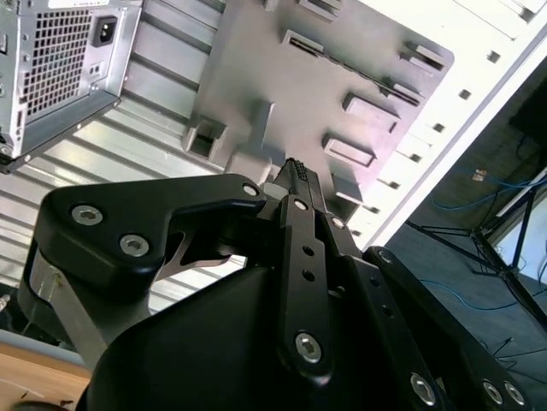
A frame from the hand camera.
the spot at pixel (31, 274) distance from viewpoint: 84 mm.
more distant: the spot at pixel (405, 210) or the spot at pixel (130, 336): The spot at pixel (405, 210).
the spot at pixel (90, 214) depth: 77 mm.
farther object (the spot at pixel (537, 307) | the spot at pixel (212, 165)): The spot at pixel (537, 307).
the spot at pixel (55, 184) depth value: 421 mm.
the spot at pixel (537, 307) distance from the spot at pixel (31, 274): 1298 mm.
